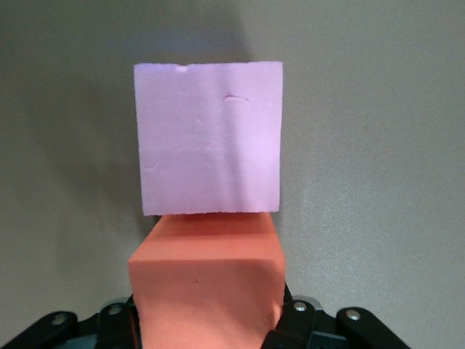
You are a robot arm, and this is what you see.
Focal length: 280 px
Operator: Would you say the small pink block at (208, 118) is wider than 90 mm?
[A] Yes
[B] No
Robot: [B] No
